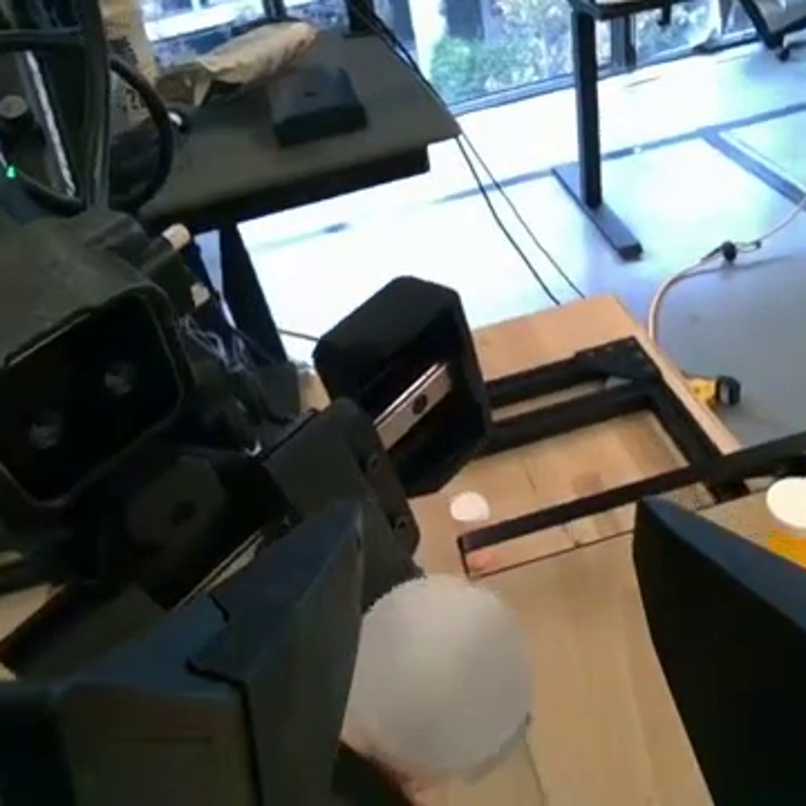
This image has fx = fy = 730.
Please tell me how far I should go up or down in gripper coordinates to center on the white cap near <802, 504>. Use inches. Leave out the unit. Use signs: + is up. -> -3.3
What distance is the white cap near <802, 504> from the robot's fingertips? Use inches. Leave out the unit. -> 8.8
